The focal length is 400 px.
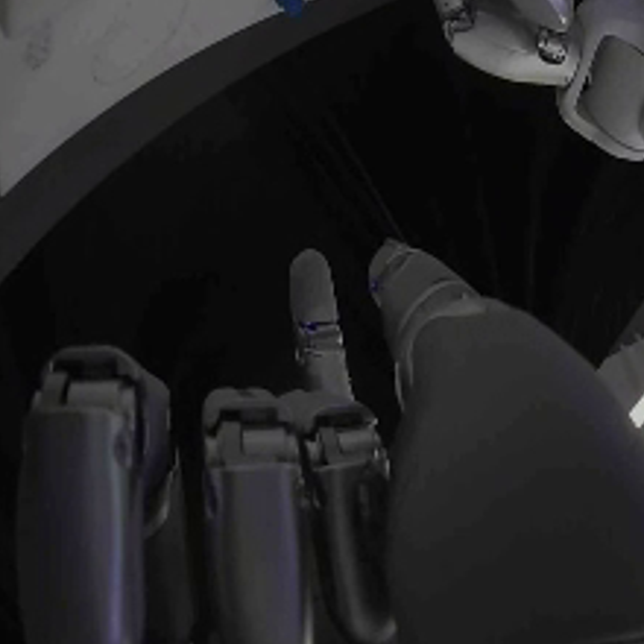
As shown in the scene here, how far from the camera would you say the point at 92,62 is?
174 mm

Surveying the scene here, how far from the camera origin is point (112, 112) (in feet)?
0.805

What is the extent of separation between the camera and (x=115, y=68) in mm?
197

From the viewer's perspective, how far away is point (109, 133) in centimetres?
26.5

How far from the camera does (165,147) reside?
1.214ft

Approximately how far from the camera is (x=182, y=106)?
350mm

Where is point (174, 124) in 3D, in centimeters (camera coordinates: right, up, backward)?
(-15.3, 15.7, -37.2)

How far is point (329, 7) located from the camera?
429 mm

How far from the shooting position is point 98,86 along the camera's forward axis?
0.196 metres

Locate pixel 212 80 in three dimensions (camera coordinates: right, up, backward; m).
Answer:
(-0.112, 0.185, -0.354)

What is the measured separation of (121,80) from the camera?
213 mm
